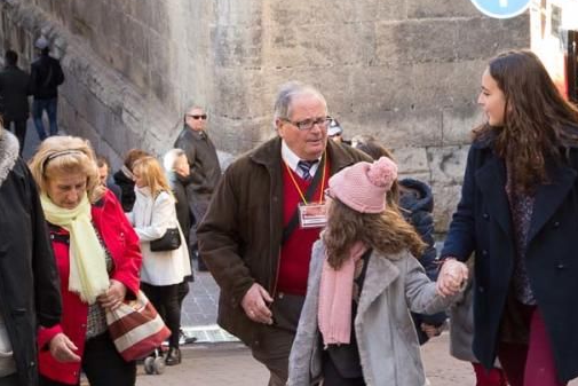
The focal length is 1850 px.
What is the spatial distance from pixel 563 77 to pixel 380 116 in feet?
10.5

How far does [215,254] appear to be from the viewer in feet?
21.0

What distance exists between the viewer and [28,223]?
245 inches

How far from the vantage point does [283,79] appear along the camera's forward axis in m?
16.1

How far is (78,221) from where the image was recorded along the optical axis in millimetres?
6626

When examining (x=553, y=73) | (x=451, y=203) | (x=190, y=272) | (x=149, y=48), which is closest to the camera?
(x=190, y=272)

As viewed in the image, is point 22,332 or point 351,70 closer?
point 22,332

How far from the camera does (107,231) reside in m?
6.77

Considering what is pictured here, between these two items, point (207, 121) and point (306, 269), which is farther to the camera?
point (207, 121)

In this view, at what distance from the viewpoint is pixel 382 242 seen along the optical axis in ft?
20.0

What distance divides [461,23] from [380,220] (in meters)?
10.6

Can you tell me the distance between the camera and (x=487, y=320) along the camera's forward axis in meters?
6.08

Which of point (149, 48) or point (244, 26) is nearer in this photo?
point (244, 26)

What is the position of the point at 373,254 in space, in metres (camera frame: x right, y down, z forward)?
(0.28, 0.21, 6.13)

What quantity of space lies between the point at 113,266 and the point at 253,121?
9481 millimetres

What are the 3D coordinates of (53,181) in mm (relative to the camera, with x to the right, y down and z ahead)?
(-840, -41, 6576)

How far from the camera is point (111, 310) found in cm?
664

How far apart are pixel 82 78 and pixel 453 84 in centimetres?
852

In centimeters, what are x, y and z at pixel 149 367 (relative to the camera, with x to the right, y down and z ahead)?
(-90, 112, 1186)

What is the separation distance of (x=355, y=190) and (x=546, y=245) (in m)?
0.65

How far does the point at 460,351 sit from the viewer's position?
6.39 metres

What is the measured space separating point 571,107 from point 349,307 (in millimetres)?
991

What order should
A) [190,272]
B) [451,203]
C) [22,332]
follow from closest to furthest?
[22,332] < [190,272] < [451,203]
